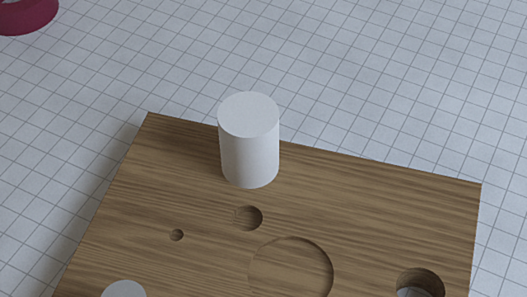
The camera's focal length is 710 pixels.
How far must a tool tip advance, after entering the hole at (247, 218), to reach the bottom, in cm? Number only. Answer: 0.6
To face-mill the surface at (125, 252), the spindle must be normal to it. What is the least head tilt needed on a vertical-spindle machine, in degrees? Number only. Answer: 0
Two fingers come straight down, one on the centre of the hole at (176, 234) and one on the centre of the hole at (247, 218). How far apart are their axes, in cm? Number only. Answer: 3.6
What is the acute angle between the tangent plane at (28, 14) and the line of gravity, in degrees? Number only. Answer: 0
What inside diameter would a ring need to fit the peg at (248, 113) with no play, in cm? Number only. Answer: 3.0
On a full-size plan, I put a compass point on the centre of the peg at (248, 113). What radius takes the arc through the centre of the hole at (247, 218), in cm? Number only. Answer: 3.3
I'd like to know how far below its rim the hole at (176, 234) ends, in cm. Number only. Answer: 0.3
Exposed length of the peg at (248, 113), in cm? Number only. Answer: 4.1
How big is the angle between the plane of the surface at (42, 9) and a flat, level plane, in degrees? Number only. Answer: 90
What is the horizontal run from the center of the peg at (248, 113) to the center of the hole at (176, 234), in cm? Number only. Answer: 5.5
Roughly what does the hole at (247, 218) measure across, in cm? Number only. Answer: 1.6
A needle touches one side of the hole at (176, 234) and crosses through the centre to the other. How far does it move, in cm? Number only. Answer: 0.7
